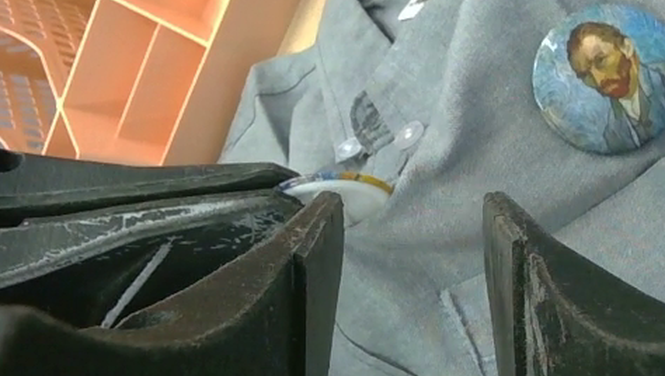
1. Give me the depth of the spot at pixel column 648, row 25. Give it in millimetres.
161 millimetres
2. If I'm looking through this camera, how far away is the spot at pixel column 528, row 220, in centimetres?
11.8 centimetres
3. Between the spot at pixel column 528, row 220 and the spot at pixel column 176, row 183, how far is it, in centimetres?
9.9 centimetres
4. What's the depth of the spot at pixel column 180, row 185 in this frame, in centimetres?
17.4 centimetres
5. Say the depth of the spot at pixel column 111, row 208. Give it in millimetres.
175 millimetres
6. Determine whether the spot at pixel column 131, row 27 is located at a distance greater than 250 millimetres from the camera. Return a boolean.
true
